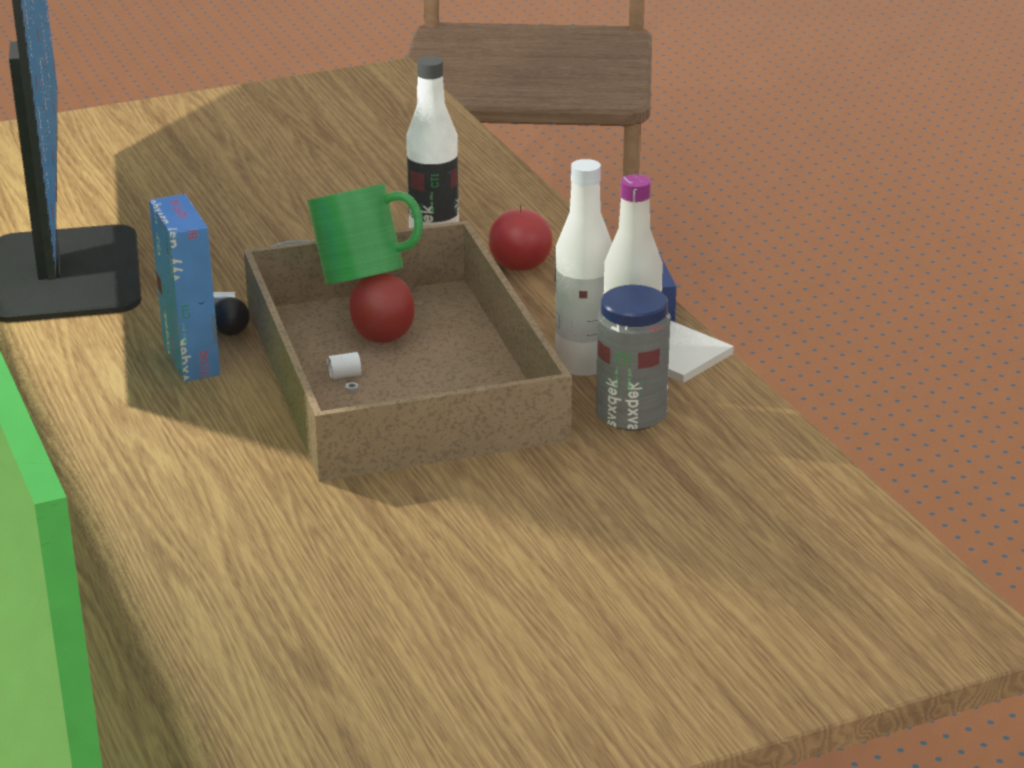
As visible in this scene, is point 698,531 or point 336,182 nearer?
point 698,531

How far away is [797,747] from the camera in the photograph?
1681 millimetres

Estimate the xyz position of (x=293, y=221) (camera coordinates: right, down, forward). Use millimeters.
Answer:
(-269, -200, 2530)

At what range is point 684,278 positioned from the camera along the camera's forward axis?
3.93 meters

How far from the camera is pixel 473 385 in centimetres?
216.9

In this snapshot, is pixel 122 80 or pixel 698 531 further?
pixel 122 80

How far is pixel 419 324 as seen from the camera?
7.508ft

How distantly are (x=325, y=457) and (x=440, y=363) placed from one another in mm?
253

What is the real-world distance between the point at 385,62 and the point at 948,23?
253.9 cm

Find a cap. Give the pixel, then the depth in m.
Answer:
(344, 365), 2.169 m

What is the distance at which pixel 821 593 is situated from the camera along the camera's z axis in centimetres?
184.6

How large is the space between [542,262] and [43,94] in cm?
59.7

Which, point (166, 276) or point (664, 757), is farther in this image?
point (166, 276)

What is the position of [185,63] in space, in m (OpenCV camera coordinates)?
(-0.784, -0.770, 4.931)

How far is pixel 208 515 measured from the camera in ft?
6.43

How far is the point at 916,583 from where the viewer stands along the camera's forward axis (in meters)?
1.86

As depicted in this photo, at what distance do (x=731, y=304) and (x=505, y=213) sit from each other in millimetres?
1503

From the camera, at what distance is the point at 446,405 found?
2.01m
